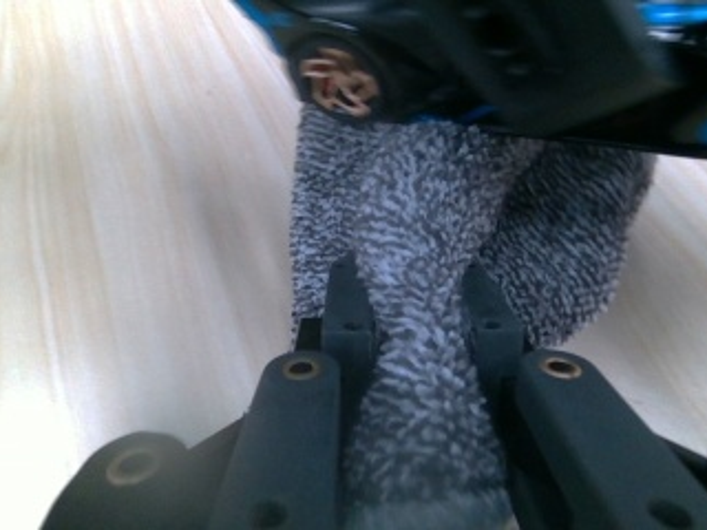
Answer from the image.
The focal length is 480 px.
[request] How much distance lies between the grey fuzzy cloth near (x=434, y=274) and the wheel near (x=341, y=73), point to point?
(1) 1.8 in (2) 1.0 in
[reply] 1
[request] Compute the depth of the grey fuzzy cloth near (x=434, y=274) in camera coordinates.
(1) 1.6 in (2) 3.3 in (3) 7.1 in (4) 0.7 in
[reply] 2
[request] What is the distance between the camera and the wheel near (x=341, y=73)?
(1) 0.8 in (2) 2.3 in (3) 3.9 in (4) 1.4 in
[reply] 3
[request] Checking: how far is point (x=250, y=453) from my camera right now?
(1) 0.2 in (2) 0.5 in (3) 2.1 in (4) 1.0 in
[reply] 3
[request] Where along the depth axis is point (x=586, y=336), counting from the camera?
(1) 5.7 in (2) 3.3 in
[reply] 1
